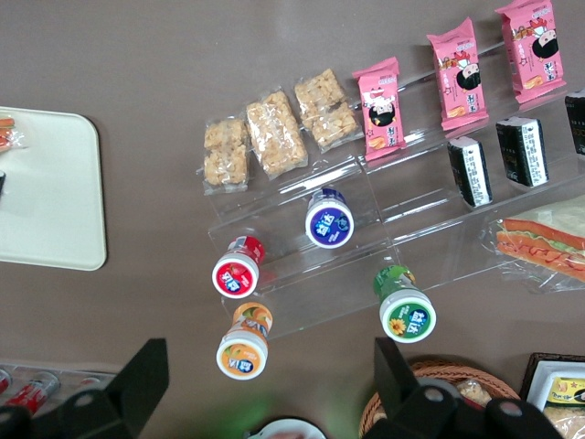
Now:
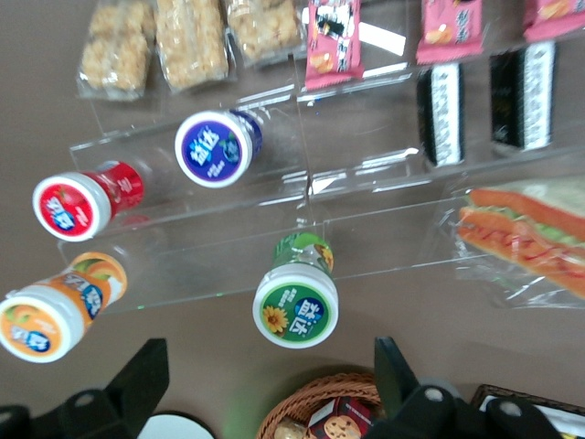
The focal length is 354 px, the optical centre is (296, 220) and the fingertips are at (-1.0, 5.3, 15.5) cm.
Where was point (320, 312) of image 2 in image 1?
[425, 317]
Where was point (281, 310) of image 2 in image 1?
[400, 320]
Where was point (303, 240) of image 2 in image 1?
[396, 272]
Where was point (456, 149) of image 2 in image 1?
[486, 194]
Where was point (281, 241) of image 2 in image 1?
[379, 274]
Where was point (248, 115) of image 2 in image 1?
[334, 190]
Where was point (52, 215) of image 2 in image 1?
[225, 283]
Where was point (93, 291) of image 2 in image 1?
[263, 329]
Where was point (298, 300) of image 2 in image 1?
[410, 312]
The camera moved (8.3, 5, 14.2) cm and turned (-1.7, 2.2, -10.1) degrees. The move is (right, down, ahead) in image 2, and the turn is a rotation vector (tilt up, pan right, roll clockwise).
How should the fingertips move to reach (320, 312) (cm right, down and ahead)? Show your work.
In image 1: (425, 317)
Lens distortion: small
Corrected for the turn = (425, 317) rotated by (1.7, -2.2, 10.1) degrees = (391, 324)
Parallax in x = 391 − 320 = 71 px
Pixels from centre = 391 − 296 = 95 px
Depth = (focal length × move right − pixels from centre × move ahead) / parallax = (354 × 8.3 − 95 × 14.2) / 71 = (2938.2 − 1349) / 71 = 1589.2 / 71 = 22.4 cm
Right of the camera = (x − centre x) × depth / focal length = (320 − 296) × 22.4 / 354 = 1.5 cm
Down from the camera = (y − centre y) × depth / focal length = (312 − 220) × 22.4 / 354 = 5.8 cm
Offset = (right, down, depth) − fingertips = (1.5, 5.8, 22.4) − (-1.0, 5.3, 15.5) = (2.5, 0.5, 6.9) cm
Would the fingertips close on that exact spot? no
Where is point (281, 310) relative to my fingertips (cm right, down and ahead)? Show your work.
In image 1: (400, 320)
Lens distortion: small
Corrected for the turn = (400, 320) rotated by (1.7, -2.2, 10.1) degrees = (367, 323)
Parallax in x = 367 − 281 = 86 px
Pixels from centre = 367 − 296 = 71 px
Depth = (focal length × move right − pixels from centre × move ahead) / parallax = (354 × 8.3 − 71 × 14.2) / 86 = (2938.2 − 1008.2) / 86 = 1930 / 86 = 22.4 cm
Right of the camera = (x − centre x) × depth / focal length = (281 − 296) × 22.4 / 354 = -0.9 cm
Down from the camera = (y − centre y) × depth / focal length = (310 − 220) × 22.4 / 354 = 5.7 cm
Offset = (right, down, depth) − fingertips = (-0.9, 5.7, 22.4) − (-1.0, 5.3, 15.5) = (0.1, 0.4, 6.9) cm
Would the fingertips close on that exact spot? no
